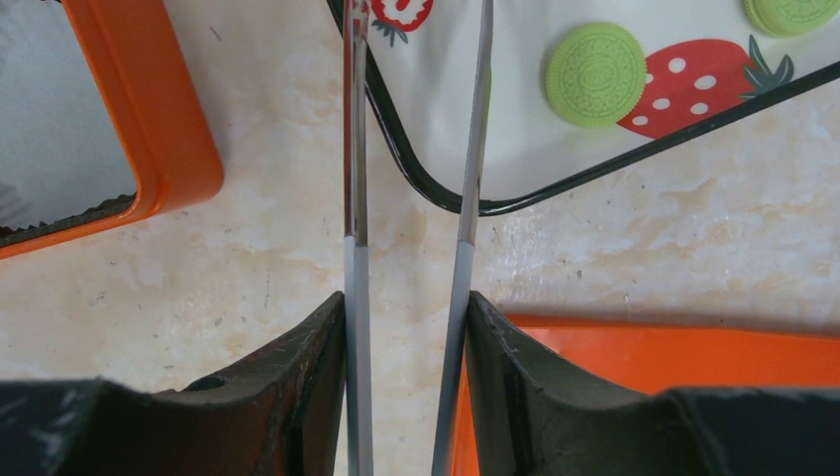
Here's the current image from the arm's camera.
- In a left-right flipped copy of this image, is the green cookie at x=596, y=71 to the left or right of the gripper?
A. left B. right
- A.
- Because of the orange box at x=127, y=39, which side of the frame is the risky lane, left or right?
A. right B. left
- B.
